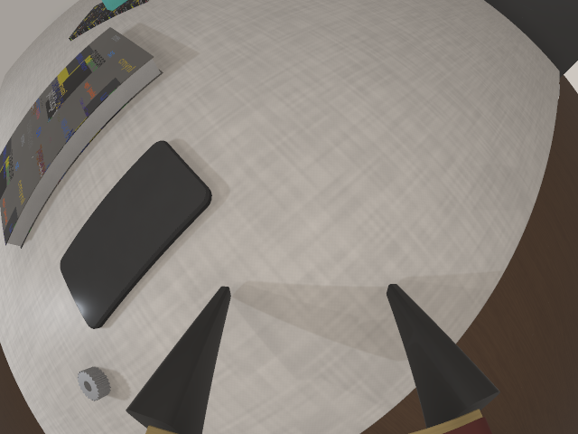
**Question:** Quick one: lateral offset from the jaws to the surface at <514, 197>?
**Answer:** 18.7 cm right

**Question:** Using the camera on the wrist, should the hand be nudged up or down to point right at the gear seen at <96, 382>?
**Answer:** down

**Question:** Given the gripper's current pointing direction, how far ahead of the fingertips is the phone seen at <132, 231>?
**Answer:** 1.8 cm

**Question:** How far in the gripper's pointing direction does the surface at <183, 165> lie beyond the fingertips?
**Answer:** 4.5 cm

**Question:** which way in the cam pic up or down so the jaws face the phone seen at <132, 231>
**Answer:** up

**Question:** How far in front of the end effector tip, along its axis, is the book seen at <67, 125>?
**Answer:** 6.3 cm

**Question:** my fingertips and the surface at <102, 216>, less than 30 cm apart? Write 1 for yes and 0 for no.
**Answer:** 1

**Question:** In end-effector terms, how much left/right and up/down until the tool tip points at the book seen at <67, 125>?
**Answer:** 22.5 cm left, 11.4 cm up

